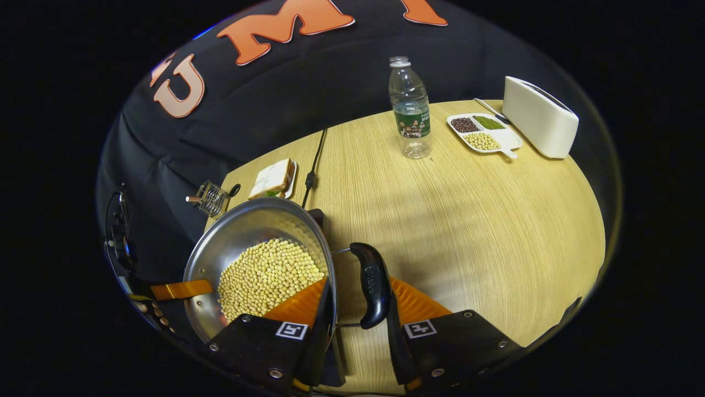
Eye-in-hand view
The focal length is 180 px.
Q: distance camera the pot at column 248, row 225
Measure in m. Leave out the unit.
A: 0.230
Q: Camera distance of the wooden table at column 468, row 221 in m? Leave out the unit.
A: 0.219
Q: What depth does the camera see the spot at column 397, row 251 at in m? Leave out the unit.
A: 0.232
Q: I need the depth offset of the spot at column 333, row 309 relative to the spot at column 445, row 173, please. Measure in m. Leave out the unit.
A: -0.177
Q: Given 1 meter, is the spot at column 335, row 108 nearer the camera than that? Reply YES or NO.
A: YES
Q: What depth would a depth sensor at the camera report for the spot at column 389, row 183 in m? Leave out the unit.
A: 0.305
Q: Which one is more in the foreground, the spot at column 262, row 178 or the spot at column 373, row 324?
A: spot at column 373, row 324
